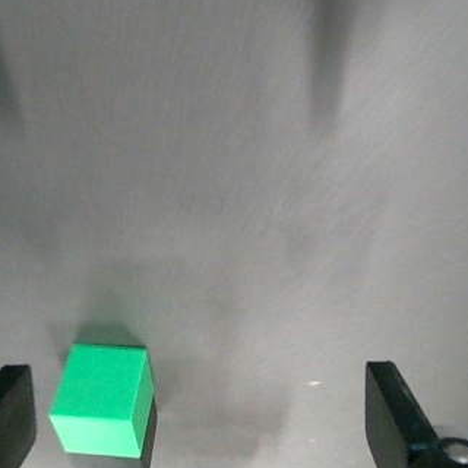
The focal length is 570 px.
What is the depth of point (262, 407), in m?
0.285
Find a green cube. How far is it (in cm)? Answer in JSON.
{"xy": [101, 410], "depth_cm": 23.0}
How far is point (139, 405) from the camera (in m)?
0.243
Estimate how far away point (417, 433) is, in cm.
11.5
